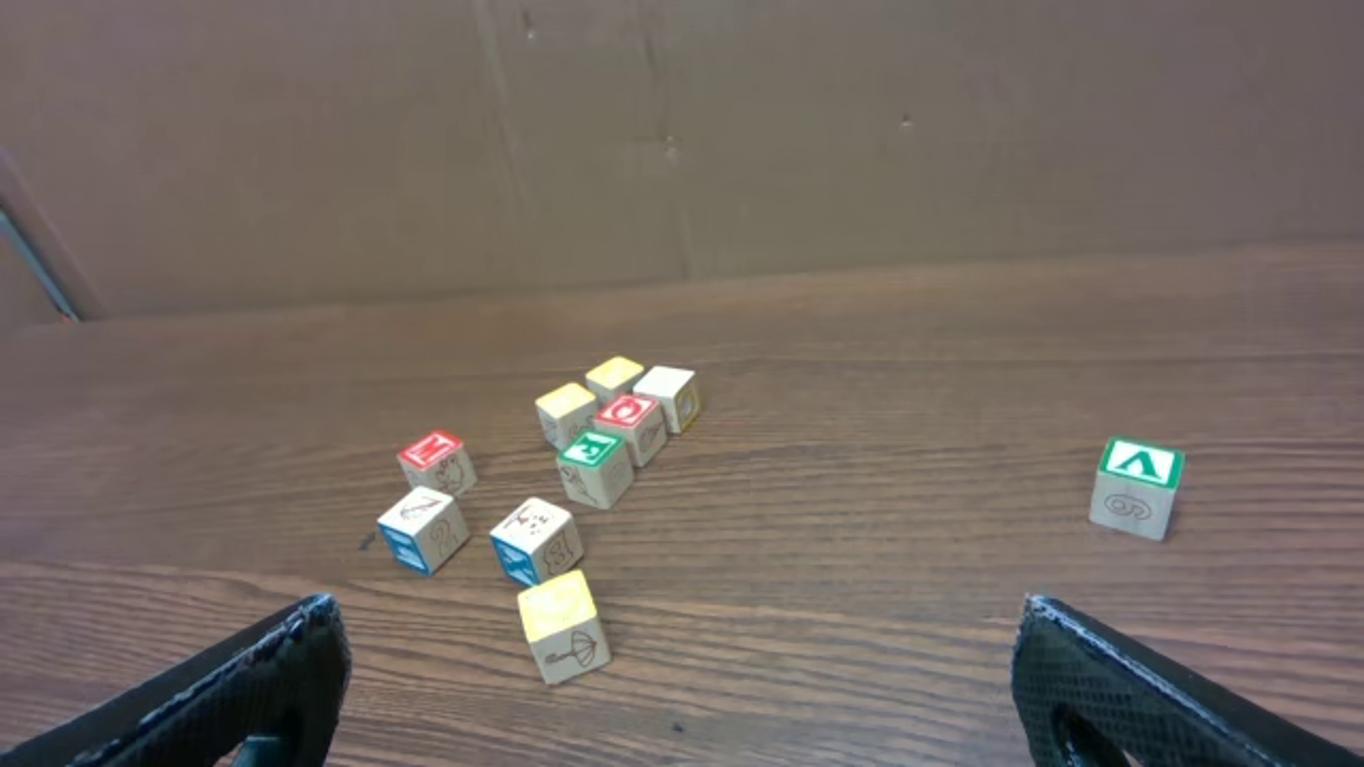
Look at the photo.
Prompt: Which side of the blue-print block seen at (x=518, y=567), right or left from the camera's view, can a gripper come in from sideways with no risk of bumping the cube seen at (x=1139, y=465)?
Response: left

Prompt: If the white block seen at (x=666, y=384) were moved slightly rightward in the frame, would it get farther from the cube seen at (x=1139, y=465) in the image?
Response: no

